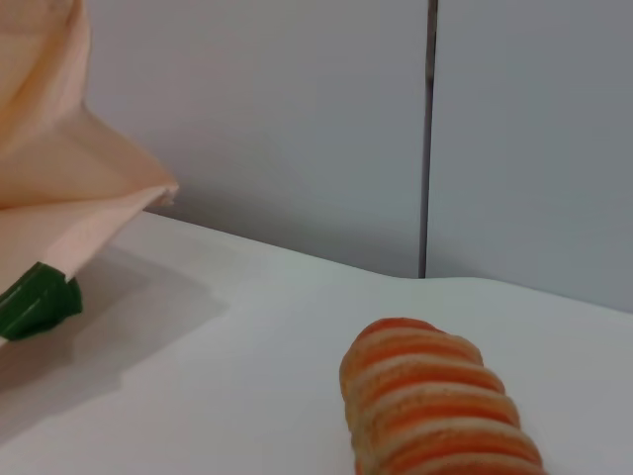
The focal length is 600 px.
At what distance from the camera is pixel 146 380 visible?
27.7cm

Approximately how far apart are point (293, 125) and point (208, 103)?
0.232ft

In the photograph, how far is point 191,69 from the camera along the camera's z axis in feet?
1.374

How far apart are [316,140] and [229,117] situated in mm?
71

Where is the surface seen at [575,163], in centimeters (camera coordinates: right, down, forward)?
(12.9, -3.8, 30.9)

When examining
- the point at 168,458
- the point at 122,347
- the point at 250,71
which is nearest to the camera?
the point at 168,458

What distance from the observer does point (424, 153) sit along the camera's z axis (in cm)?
35.2

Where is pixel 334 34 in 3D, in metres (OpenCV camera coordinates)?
(0.007, -0.120, 0.352)

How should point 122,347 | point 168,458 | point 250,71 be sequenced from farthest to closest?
point 250,71 → point 122,347 → point 168,458

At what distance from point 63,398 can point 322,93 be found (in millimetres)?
225

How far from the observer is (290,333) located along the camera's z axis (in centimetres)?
30.3

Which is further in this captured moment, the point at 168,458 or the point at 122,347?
the point at 122,347

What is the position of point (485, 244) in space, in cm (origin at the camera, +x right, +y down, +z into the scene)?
(9.5, 0.4, 35.4)

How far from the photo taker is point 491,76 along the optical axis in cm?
31.6

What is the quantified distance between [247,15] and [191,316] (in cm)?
18.9

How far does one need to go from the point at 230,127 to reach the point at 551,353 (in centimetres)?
25.9

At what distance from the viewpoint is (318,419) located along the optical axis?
0.807ft

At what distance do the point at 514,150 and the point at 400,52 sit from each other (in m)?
0.084

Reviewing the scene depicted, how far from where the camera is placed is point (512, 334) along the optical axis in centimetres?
29.6

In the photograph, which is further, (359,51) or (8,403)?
(359,51)

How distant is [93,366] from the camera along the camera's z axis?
289 mm

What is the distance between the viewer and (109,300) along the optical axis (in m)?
0.345

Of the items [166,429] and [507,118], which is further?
[507,118]
